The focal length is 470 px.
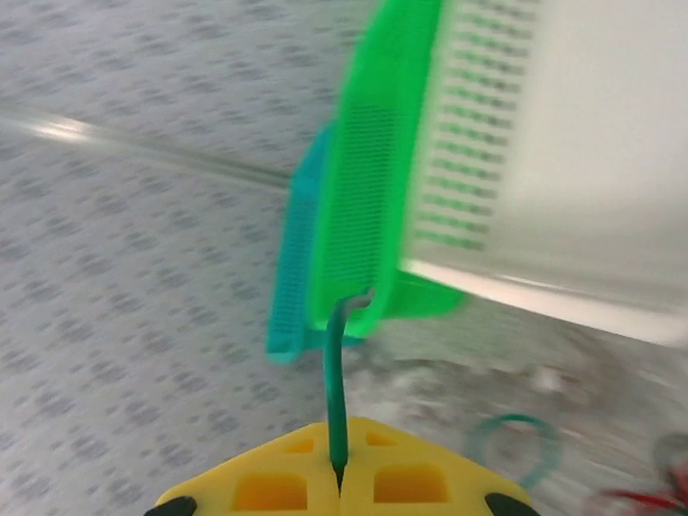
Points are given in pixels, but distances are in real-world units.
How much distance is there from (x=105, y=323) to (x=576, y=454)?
0.724 metres

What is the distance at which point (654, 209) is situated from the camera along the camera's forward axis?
0.848ft

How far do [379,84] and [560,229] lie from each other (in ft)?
1.253

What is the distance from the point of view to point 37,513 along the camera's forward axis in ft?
2.128

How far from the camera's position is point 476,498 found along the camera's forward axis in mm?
62

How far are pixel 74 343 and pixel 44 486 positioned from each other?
212mm

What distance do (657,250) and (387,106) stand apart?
45.0cm

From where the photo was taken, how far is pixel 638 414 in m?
0.246

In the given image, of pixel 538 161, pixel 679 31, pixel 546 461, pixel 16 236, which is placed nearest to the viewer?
pixel 679 31

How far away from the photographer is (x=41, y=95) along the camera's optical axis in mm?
775

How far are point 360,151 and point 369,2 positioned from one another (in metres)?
0.177

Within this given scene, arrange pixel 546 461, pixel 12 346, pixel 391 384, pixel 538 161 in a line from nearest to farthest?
pixel 546 461, pixel 538 161, pixel 391 384, pixel 12 346

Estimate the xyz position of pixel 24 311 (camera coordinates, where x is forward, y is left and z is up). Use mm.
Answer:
(728, 514, -86)

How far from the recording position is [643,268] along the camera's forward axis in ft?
0.847

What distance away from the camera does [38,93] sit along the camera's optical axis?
76.9 cm

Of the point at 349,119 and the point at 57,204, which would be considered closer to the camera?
the point at 349,119

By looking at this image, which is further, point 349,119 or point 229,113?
point 229,113

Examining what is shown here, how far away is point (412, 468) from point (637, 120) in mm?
289

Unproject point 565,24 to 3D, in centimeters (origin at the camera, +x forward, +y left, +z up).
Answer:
(36.0, -16.9, 17.8)

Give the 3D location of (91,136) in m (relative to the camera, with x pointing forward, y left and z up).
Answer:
(0.841, 0.465, 0.223)

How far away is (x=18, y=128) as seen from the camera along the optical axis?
81.6 centimetres

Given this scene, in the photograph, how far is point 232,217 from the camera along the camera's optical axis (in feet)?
2.938
